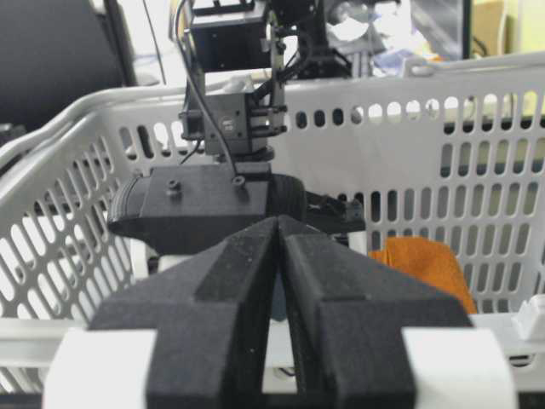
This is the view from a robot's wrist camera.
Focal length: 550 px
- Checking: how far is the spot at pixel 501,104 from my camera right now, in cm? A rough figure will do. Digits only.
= 41
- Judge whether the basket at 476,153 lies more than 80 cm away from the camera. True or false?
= False
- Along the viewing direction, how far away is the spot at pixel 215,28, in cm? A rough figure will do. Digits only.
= 31
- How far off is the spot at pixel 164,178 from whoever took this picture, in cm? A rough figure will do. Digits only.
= 28
